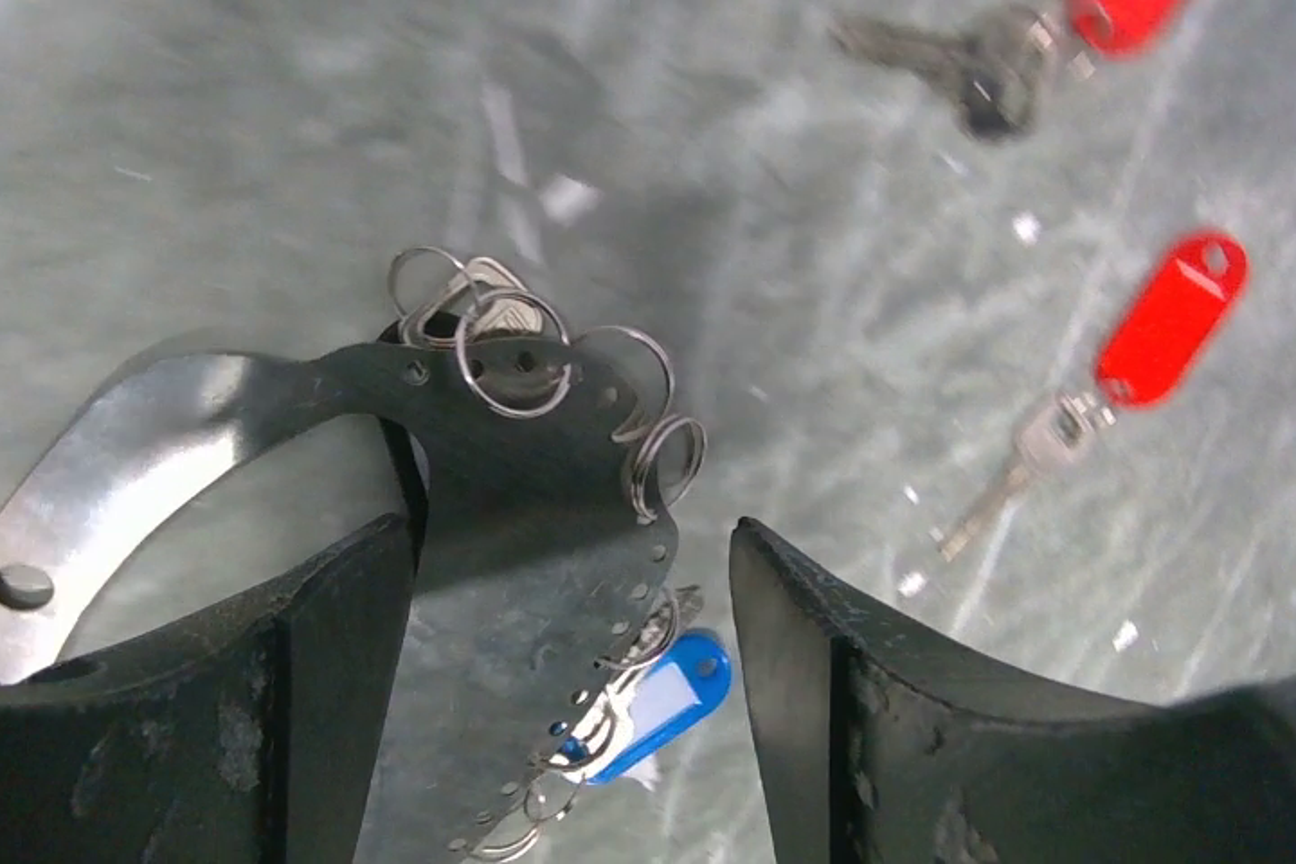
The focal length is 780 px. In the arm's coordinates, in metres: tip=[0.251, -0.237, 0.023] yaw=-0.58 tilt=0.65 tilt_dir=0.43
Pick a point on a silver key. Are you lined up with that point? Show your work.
Silver key: at (1053, 440)
Going straight down, the gripper lands at: (563, 523)
Gap right in the picture ≈ 0.144 m
Gap up in the picture ≈ -0.004 m
Picture right, in the arm's axes = (cos(yaw), sin(yaw)) = (cos(-0.58), sin(-0.58)) = (0.836, -0.548)
Picture up, in the arm's axes = (-sin(yaw), cos(yaw)) = (0.548, 0.836)
Move = gap right · picture right + gap up · picture up = 0.144 · (0.836, -0.548) + (-0.004) · (0.548, 0.836) = (0.118, -0.082) m
New position = tip + move = (0.251, -0.237) + (0.118, -0.082) = (0.369, -0.319) m
Length of the move = √(0.118² + (-0.082)²) = 0.144 m
Lined up (within 0.02 m)? 0.144 ≥ 0.02, so no
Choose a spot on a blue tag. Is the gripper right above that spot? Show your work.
Blue tag: at (683, 688)
Going straight down, the gripper lands at: (563, 523)
Gap right in the picture ≈ 0.034 m
Gap up in the picture ≈ -0.055 m
Picture right, in the arm's axes = (cos(yaw), sin(yaw)) = (cos(-0.58), sin(-0.58)) = (0.836, -0.548)
Picture up, in the arm's axes = (-sin(yaw), cos(yaw)) = (0.548, 0.836)
Move = gap right · picture right + gap up · picture up = 0.034 · (0.836, -0.548) + (-0.055) · (0.548, 0.836) = (-0.002, -0.065) m
New position = tip + move = (0.251, -0.237) + (-0.002, -0.065) = (0.249, -0.302) m
Length of the move = √((-0.002)² + (-0.065)²) = 0.065 m
Lined up (within 0.02 m)? 0.065 ≥ 0.02, so no
